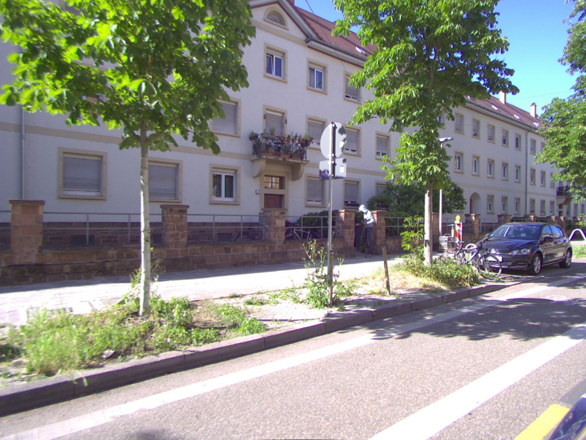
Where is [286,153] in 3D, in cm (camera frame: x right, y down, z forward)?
(-29, -306, 1730)

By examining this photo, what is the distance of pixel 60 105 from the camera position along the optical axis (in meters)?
4.17

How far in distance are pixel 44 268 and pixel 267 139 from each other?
36.3 ft

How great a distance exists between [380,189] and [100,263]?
58.3 ft

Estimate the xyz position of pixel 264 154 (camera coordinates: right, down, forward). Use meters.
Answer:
(-1.28, -2.83, 16.31)

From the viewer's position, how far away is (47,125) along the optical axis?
12375 millimetres

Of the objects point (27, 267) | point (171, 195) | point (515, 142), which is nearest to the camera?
point (27, 267)

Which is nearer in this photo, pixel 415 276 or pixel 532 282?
pixel 415 276

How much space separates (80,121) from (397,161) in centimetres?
665

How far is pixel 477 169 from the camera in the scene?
3004 cm

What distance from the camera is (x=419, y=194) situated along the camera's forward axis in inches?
761

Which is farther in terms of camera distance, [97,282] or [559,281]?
[559,281]

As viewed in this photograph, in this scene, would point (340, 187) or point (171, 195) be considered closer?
point (171, 195)

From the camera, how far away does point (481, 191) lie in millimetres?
29711

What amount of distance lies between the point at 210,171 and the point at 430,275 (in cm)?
1077

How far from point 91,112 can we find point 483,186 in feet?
103

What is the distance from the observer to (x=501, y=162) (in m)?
31.8

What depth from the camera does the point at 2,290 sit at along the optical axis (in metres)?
6.60

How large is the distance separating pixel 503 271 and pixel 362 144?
13450mm

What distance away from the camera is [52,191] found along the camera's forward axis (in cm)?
1257

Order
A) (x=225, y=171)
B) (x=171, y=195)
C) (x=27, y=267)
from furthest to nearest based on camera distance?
(x=225, y=171), (x=171, y=195), (x=27, y=267)

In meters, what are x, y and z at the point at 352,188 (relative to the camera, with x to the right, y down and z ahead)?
(3.50, -1.76, 21.17)

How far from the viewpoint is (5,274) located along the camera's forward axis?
7.07 m
